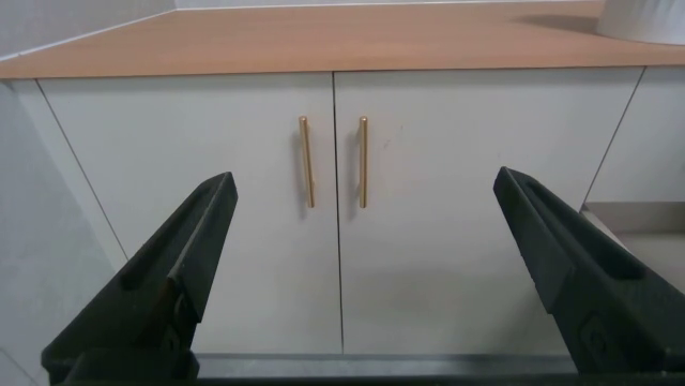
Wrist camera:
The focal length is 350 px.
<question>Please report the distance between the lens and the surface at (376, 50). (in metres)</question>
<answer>The surface at (376, 50) sits about 0.429 m away.</answer>
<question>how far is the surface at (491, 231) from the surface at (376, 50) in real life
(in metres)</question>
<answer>They're about 0.345 m apart.</answer>
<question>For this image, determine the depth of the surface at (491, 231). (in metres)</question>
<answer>Roughly 0.570 m from the viewpoint.</answer>
